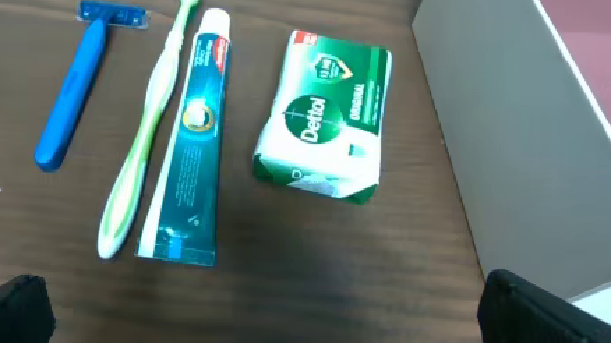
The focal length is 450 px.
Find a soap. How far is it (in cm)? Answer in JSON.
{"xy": [317, 151], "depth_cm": 20.3}
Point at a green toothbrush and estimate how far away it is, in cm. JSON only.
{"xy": [119, 212], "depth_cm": 20.2}
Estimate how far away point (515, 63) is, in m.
0.183
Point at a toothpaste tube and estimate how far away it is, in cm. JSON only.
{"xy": [177, 227], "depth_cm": 19.9}
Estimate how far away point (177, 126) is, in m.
0.223
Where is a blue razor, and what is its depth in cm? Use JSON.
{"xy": [103, 14], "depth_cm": 27.4}
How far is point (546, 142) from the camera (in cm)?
16.4
